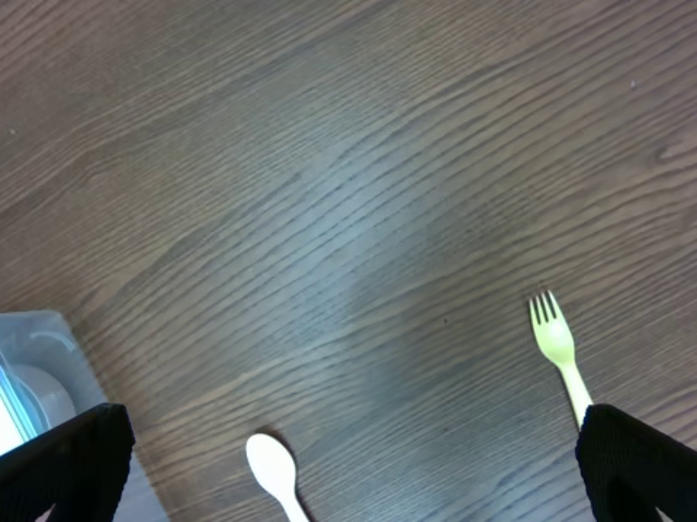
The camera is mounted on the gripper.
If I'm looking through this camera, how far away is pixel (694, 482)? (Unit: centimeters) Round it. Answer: about 6 centimeters
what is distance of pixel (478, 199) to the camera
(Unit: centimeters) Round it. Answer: about 36 centimeters
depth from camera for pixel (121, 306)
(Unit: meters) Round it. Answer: about 0.39 meters
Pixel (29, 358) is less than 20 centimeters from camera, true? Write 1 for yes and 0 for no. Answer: 0
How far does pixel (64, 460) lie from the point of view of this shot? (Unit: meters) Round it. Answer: about 0.07 meters
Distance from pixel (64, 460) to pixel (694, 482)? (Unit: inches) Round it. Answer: about 4 inches
